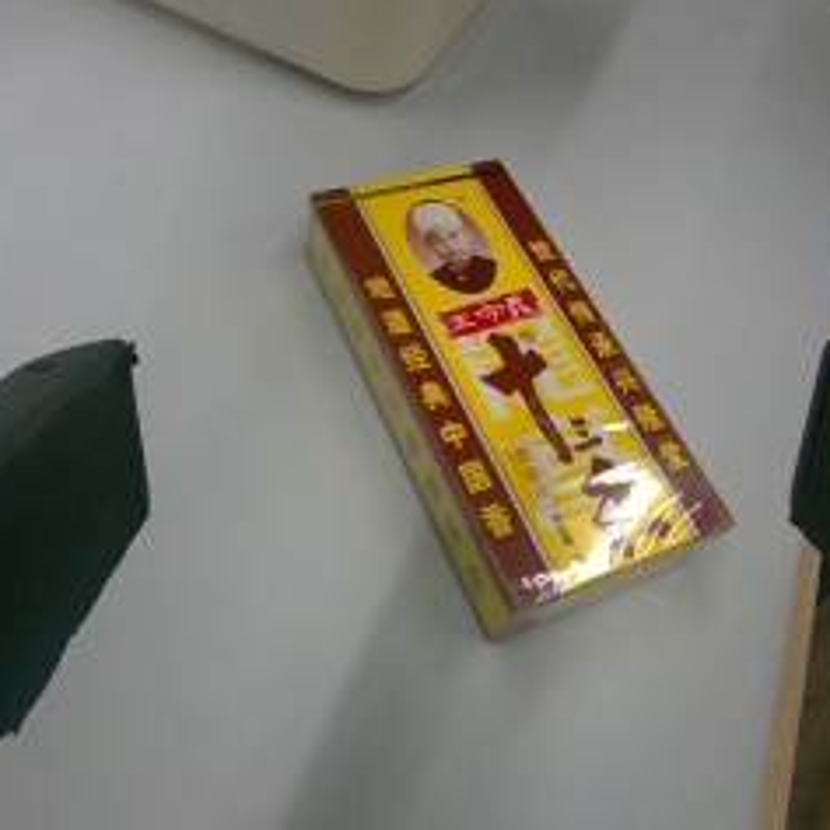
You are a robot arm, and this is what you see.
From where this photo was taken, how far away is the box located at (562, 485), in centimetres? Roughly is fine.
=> Approximately 17 cm.
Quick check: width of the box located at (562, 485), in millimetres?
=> Approximately 61 mm.
